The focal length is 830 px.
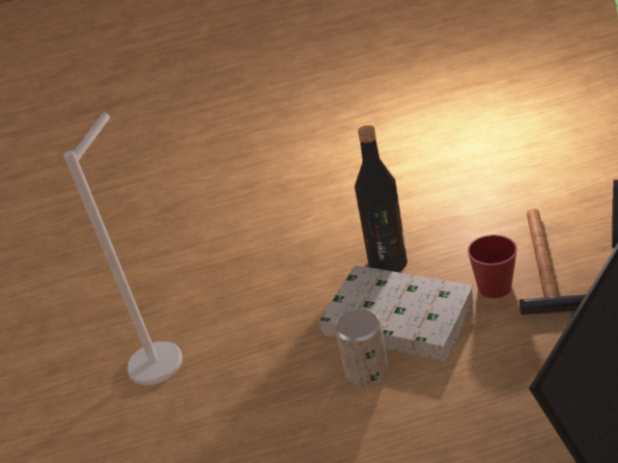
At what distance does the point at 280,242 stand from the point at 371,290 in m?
0.298

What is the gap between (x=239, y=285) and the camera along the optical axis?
1.652 meters

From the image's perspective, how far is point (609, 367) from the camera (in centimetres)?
117.6

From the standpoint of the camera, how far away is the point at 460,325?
1.448m

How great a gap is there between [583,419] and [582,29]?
1454 millimetres

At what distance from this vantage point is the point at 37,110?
8.210 feet

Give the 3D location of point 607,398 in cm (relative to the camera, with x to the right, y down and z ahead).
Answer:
(41.3, 23.2, 115.9)

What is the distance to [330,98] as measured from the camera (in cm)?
221.7

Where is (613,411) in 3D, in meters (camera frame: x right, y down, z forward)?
(0.422, 0.250, 1.162)

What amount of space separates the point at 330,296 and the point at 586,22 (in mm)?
1237

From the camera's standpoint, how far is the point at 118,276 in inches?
54.20

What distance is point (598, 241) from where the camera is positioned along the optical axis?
156.5 centimetres

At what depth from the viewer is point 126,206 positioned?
6.458ft

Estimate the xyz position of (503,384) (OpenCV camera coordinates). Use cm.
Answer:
(30.9, 24.3, 133.1)

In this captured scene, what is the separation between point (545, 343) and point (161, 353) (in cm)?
67.1

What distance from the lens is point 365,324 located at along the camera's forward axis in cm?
133.8

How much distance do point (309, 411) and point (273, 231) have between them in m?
0.520
